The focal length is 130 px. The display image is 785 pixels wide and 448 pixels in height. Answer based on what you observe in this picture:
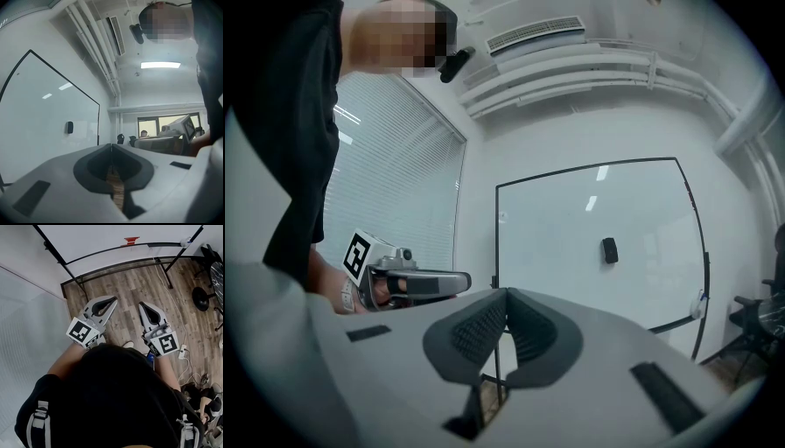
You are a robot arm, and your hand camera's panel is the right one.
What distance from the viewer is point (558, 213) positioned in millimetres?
700

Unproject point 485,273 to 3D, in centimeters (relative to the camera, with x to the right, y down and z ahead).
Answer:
(-18.7, 46.2, 115.2)

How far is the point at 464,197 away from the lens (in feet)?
3.80

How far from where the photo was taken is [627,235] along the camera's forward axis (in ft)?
1.70

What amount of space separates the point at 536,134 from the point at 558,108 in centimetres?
55.2

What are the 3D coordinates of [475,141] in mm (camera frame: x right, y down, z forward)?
(-364, -989, 1431)

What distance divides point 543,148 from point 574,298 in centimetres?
132.7

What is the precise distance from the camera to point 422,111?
0.81 m

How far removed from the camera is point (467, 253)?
1.08 metres

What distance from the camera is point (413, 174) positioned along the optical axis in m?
0.76

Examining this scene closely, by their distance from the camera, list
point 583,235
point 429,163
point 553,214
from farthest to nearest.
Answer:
point 429,163 → point 553,214 → point 583,235

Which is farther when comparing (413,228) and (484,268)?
(484,268)

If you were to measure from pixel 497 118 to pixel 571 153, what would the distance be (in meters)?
1.34

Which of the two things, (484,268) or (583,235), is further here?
(484,268)

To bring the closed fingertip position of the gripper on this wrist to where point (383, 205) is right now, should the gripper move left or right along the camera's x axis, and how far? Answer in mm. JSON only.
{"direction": "left", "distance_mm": 688}

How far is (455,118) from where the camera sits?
1157 mm

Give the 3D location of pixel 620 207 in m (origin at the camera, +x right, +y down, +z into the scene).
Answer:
(0.603, -0.079, 0.561)

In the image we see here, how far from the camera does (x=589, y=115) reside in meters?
1.08

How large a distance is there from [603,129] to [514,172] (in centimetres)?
103.9

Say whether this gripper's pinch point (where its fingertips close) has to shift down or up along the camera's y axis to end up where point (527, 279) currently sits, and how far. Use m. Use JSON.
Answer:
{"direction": "down", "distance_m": 0.261}

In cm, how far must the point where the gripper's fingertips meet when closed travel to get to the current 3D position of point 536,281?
64.3

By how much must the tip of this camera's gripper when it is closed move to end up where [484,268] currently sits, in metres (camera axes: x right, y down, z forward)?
(-0.188, 0.370, 1.055)

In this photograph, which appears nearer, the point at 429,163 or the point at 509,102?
the point at 429,163

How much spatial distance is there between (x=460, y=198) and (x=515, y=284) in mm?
830

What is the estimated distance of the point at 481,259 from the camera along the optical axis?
1.18 meters

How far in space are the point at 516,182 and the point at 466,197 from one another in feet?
1.77

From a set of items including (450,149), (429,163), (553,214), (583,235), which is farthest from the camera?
(450,149)
